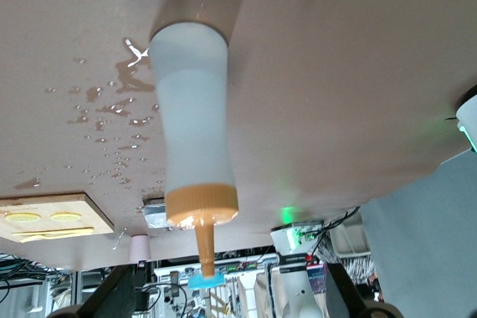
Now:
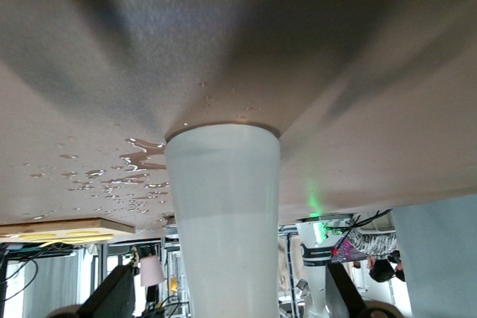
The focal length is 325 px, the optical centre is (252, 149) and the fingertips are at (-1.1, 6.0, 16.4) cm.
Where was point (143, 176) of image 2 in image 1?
[130, 104]
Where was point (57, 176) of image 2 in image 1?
[63, 95]
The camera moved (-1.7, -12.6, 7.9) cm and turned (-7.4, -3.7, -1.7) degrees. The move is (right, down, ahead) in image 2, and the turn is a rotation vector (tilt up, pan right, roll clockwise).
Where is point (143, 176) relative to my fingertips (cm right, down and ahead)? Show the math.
Match in image 1: (130, 104)
Lens distortion: small
Corrected for the turn = (130, 104) rotated by (7.4, 3.7, 1.7) degrees = (152, 58)
Parallax in y = 58 - 176 = -118 px
Pixels from centre = 58 - 149 = -91 px
Depth = (focal length * move down - pixels from centre * move ahead) / parallax = (325 * (-12.6) - (-91) * 7.9) / (-118) = (-4095 - (-718.9)) / (-118) = -3376.1 / (-118) = 28.6 cm
Right of the camera = (x - centre x) * depth / focal length = (143 - 252) * 28.6 / 325 = -9.6 cm
Down from the camera = (y - centre y) * depth / focal length = (176 - 149) * 28.6 / 325 = 2.4 cm
From the fingertips = (right, down, depth) - fingertips = (-9.6, 2.4, 28.6) - (-1.1, 6.0, 16.4) = (-8.5, -3.6, 12.2) cm
Would the fingertips close on that exact spot? no
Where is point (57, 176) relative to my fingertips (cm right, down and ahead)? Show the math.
Match in image 1: (63, 95)
Lens distortion: small
Corrected for the turn = (63, 95) rotated by (7.4, 3.7, 1.7) degrees = (87, 48)
Parallax in y = 48 - 176 = -128 px
Pixels from centre = 48 - 149 = -101 px
Depth = (focal length * move down - pixels from centre * move ahead) / parallax = (325 * (-12.6) - (-101) * 7.9) / (-128) = (-4095 - (-797.9)) / (-128) = -3297.1 / (-128) = 25.8 cm
Right of the camera ≈ -15.7 cm
Down from the camera ≈ 2.2 cm
From the fingertips = (right, down, depth) - fingertips = (-15.7, 2.2, 25.8) - (-1.1, 6.0, 16.4) = (-14.6, -3.8, 9.4) cm
Would the fingertips close on that exact spot? no
